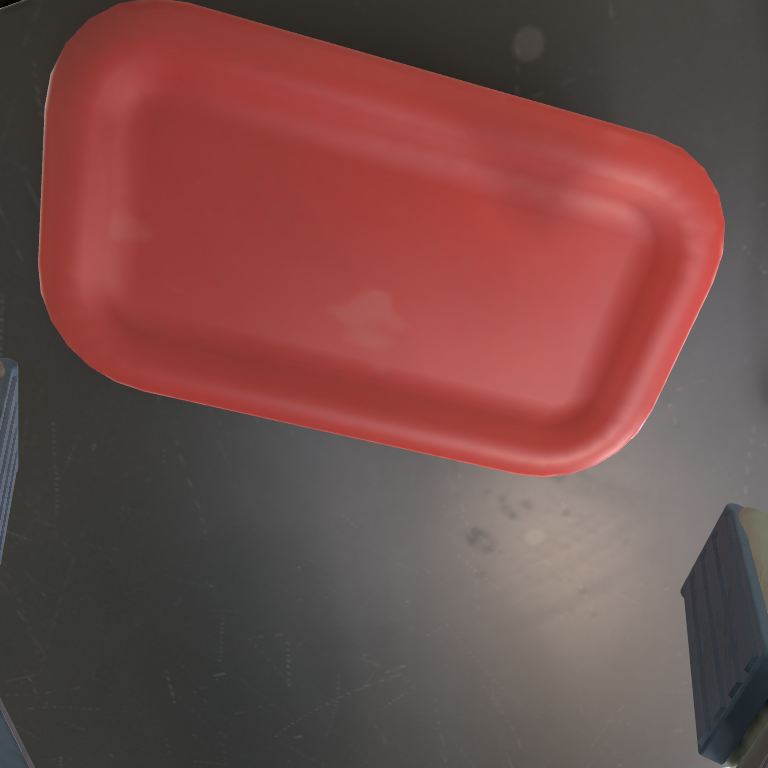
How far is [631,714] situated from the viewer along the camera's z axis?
338 millimetres

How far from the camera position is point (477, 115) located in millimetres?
157

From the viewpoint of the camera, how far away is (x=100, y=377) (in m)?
0.259

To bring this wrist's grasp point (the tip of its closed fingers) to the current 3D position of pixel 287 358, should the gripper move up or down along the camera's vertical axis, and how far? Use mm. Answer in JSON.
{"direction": "up", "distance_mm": 26}

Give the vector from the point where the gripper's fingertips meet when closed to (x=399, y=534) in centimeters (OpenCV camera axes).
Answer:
(0.8, 4.6, 16.5)

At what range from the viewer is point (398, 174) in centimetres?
16.6

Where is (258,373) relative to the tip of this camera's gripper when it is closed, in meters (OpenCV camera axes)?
(-0.033, -0.022, 0.060)

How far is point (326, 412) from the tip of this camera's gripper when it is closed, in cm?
6.6

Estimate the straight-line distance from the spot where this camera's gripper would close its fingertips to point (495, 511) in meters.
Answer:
0.171

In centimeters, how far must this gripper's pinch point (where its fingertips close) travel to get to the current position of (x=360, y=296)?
6.8

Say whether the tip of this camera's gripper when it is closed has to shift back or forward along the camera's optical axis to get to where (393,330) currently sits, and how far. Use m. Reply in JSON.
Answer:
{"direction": "forward", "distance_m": 0.058}

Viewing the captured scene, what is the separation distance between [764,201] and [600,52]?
0.077 m

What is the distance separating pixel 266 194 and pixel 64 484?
6.91 inches

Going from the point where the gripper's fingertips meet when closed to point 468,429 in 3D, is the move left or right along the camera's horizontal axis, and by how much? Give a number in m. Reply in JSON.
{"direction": "right", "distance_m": 0.025}

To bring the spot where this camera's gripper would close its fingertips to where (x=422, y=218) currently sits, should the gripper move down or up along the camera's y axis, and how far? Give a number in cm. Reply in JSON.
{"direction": "up", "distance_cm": 6.0}

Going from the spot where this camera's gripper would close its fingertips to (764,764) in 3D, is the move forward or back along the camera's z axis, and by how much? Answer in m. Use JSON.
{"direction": "back", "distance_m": 0.043}

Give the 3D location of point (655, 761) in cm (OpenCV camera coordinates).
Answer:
(14.1, 19.6, 35.3)

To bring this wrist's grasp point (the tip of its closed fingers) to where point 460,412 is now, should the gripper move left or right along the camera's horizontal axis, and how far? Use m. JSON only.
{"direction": "right", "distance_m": 0.023}

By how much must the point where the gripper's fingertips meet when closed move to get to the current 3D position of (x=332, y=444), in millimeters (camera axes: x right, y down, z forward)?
(-20, 6, 146)

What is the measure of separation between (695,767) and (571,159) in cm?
34.0
